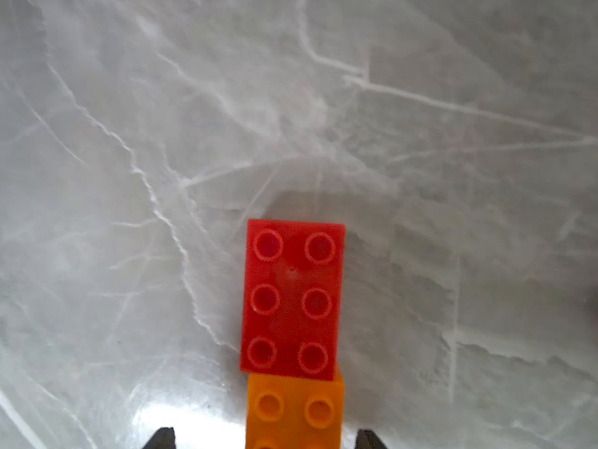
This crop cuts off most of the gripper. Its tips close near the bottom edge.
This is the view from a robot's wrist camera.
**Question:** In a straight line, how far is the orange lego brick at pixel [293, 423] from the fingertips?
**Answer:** 13 mm

